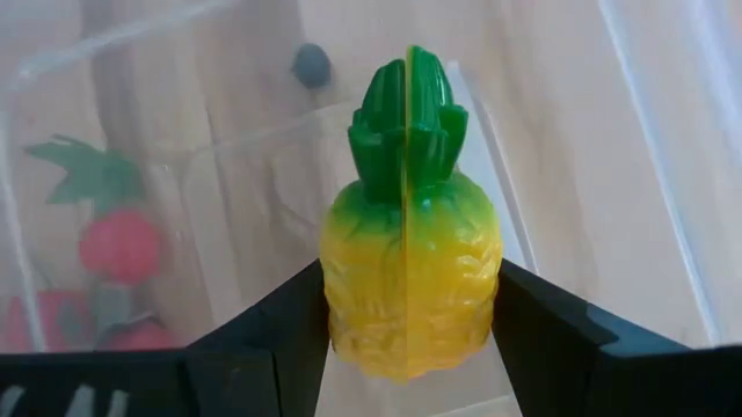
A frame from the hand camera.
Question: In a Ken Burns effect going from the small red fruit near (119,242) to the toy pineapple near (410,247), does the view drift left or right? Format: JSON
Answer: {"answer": "right"}

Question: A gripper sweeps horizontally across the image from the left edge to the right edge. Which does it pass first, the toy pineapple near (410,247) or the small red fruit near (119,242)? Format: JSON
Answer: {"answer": "the small red fruit"}

